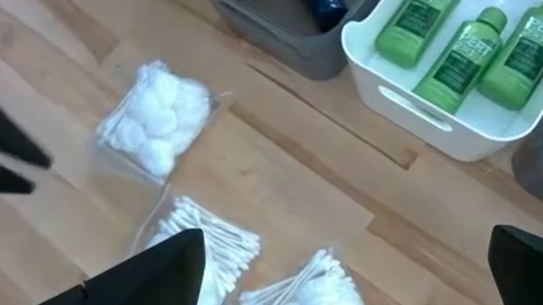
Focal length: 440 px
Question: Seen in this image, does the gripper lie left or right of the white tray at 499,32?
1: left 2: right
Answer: 1

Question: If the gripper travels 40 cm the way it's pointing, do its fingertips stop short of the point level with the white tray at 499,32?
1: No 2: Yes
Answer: 1

